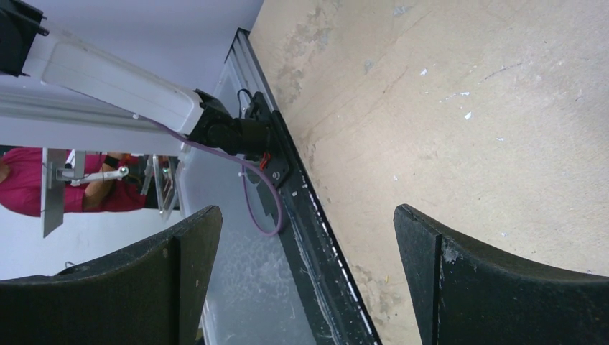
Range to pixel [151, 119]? 17.1 in
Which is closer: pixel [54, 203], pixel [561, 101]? pixel [561, 101]
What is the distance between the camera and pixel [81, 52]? 14.0 in
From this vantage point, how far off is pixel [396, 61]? 14.1 in
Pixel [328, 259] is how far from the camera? 17.2 in
